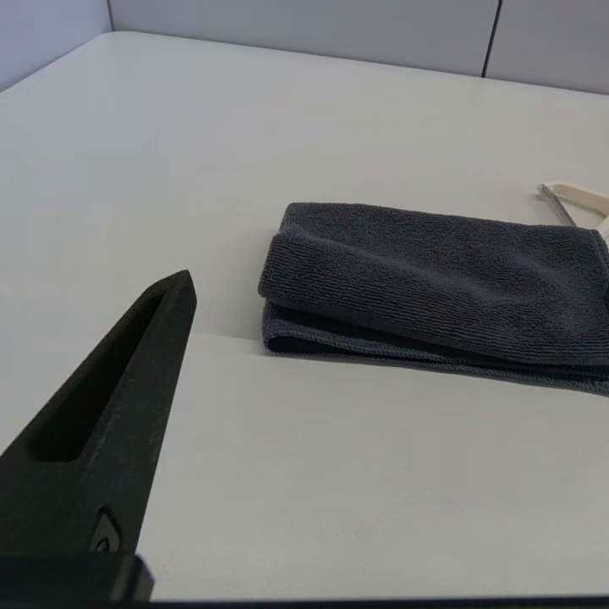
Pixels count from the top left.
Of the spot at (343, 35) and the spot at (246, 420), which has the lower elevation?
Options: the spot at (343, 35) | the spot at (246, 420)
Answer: the spot at (246, 420)
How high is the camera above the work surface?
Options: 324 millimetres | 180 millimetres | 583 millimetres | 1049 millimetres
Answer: 180 millimetres
